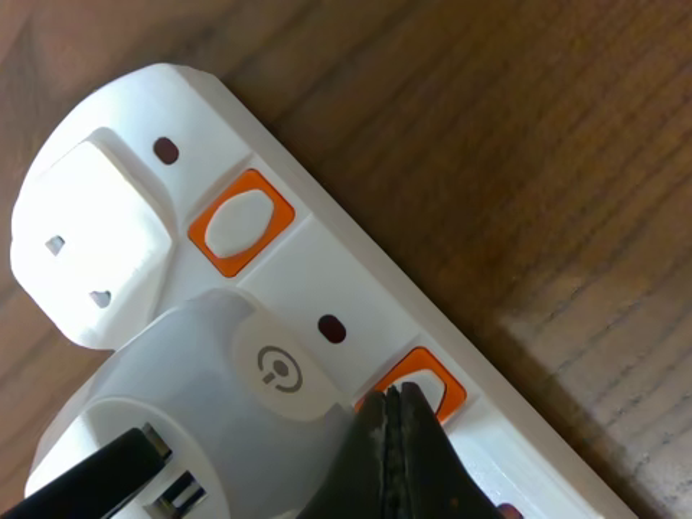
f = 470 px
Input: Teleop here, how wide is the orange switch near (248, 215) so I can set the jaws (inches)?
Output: 0.6 inches
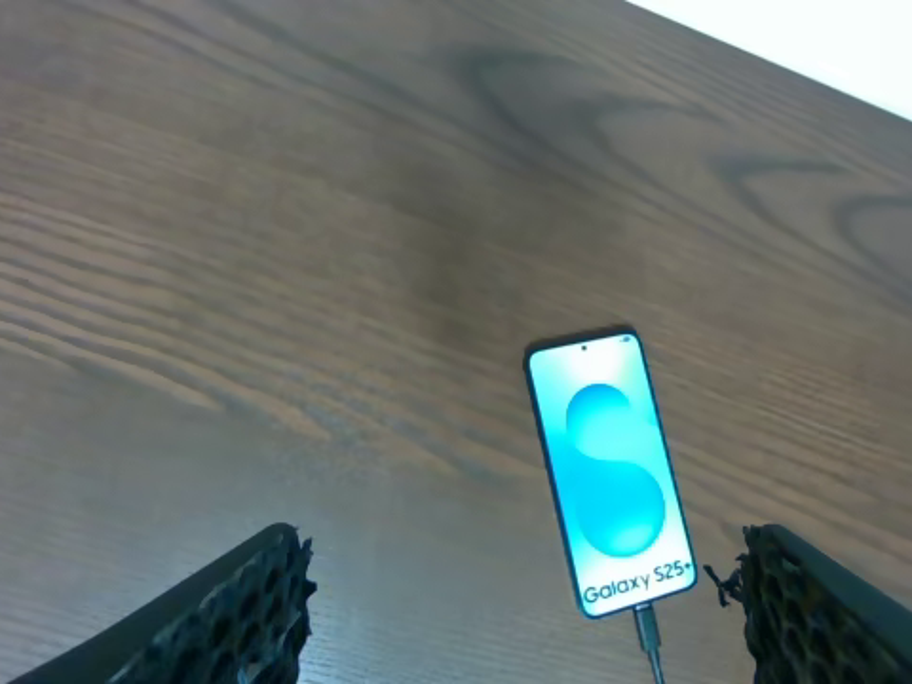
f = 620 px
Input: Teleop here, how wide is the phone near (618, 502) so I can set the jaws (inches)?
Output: 2.9 inches
